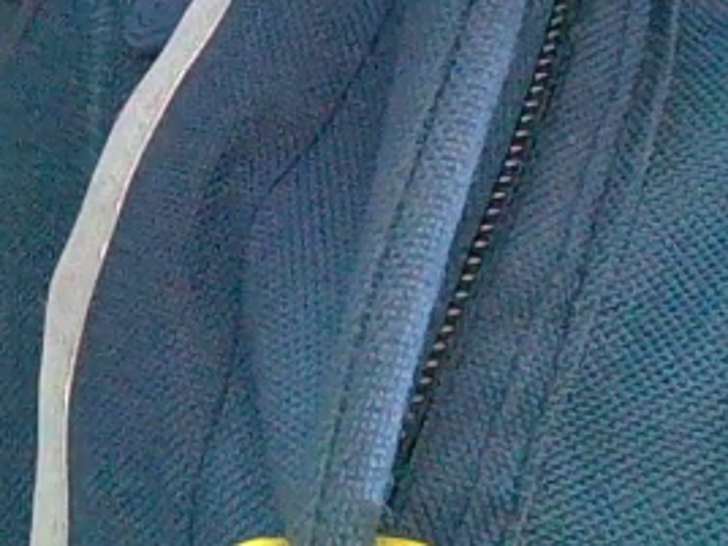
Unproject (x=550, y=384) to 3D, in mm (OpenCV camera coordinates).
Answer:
(17, 10, 100)

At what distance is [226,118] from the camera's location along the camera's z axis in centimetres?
13.2

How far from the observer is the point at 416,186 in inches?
3.65

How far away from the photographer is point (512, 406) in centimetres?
9.9

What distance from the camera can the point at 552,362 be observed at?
0.330 feet

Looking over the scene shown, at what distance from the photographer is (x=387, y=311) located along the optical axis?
89 mm

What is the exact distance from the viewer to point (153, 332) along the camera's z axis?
0.429ft

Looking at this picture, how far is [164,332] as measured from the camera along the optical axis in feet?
0.426

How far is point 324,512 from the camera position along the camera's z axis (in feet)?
0.277
